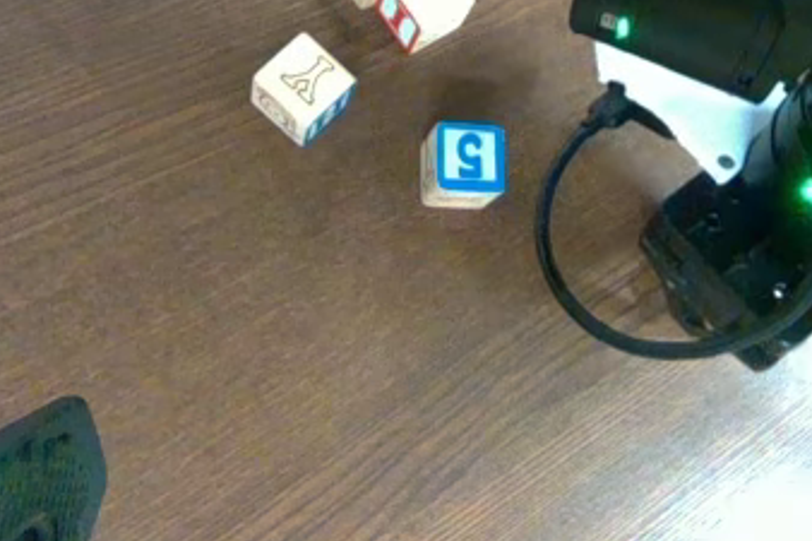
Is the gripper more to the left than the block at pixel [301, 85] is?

No.

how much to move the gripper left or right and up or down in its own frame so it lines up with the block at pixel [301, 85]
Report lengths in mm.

Left: 75 millimeters, then down: 40 millimeters.

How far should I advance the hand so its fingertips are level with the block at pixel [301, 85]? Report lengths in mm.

228 millimeters.

